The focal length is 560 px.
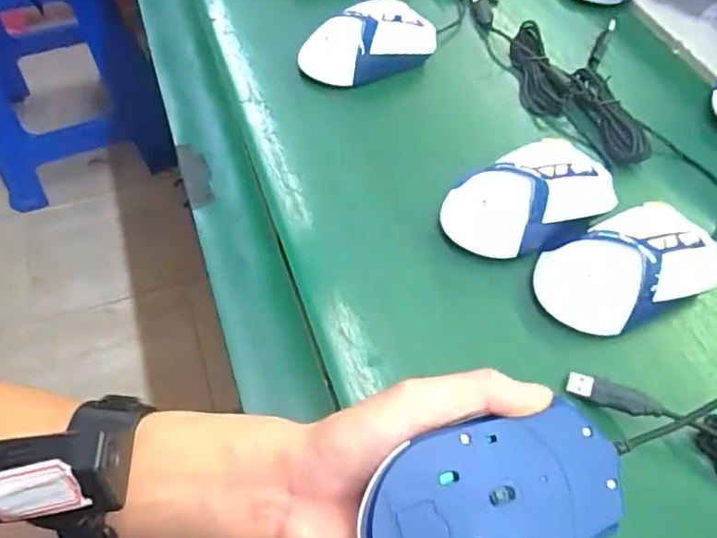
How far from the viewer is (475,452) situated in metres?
0.256

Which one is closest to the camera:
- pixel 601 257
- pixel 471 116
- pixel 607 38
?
pixel 601 257

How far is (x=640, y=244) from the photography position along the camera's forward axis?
14.61 inches

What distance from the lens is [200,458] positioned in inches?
10.50

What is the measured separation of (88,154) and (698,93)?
127.2 centimetres

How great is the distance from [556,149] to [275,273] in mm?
217

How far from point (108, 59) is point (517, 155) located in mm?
1252

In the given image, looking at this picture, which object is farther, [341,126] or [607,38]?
[607,38]

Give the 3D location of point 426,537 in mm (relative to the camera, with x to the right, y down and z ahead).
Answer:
(26, 107, 241)

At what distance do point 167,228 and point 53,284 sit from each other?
0.289 metres

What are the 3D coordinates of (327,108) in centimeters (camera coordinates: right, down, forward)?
(-2.7, -13.9, 47.3)

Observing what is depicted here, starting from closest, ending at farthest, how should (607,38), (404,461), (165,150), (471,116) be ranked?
(404,461)
(471,116)
(607,38)
(165,150)

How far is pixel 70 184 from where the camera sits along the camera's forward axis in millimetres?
1326

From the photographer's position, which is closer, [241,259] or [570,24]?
[241,259]

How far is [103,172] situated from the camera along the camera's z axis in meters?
1.349

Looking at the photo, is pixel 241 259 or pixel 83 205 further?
pixel 83 205

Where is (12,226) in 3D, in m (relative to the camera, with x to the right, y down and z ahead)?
(-0.871, -0.108, 1.330)

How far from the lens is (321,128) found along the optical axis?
0.460 m

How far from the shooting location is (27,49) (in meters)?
1.490

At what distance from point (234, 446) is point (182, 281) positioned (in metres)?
0.979

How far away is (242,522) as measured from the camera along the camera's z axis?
26.0 cm

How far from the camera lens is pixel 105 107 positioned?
1438mm

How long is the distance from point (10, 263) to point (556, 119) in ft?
4.261
